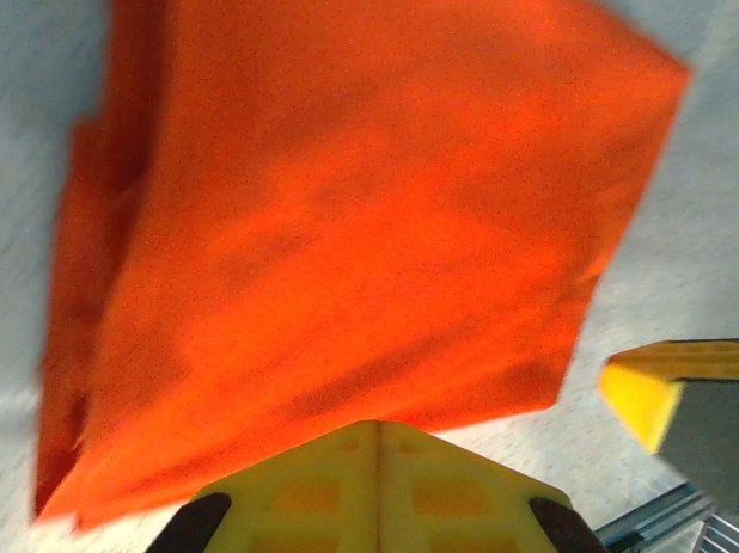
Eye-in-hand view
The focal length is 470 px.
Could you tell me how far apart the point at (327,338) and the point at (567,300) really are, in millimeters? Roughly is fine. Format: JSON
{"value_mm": 163}
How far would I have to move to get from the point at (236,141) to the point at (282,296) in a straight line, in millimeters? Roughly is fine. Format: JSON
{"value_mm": 60}
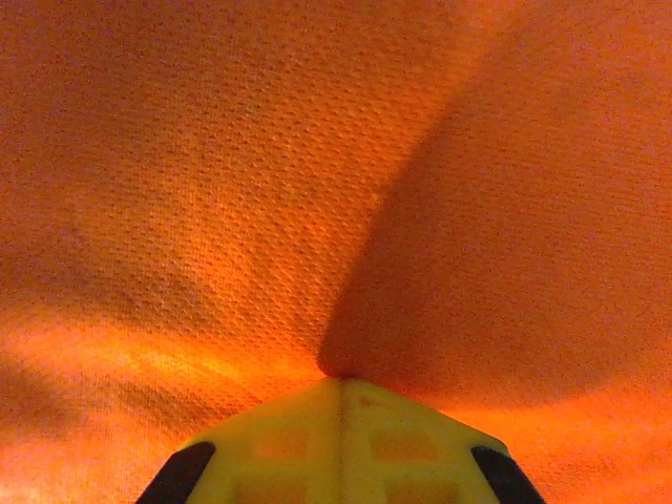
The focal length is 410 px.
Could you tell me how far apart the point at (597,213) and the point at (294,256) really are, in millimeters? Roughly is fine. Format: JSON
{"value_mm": 67}
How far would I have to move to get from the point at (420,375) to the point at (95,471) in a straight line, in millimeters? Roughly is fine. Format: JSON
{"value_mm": 82}
